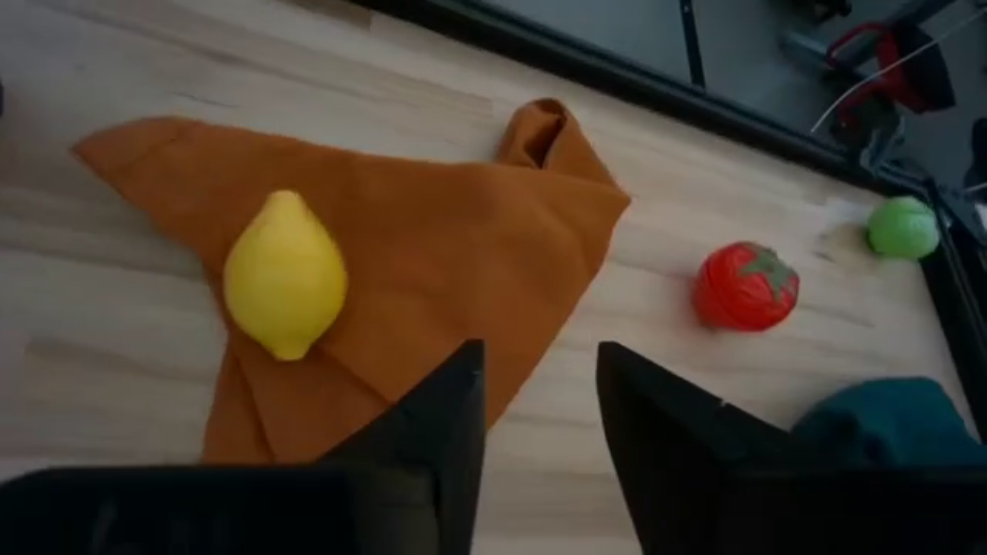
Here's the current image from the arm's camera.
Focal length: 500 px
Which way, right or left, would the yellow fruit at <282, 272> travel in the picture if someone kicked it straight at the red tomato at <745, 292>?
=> right
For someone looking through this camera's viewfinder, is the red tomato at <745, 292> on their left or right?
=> right
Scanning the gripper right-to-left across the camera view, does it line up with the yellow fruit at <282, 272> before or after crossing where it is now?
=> after
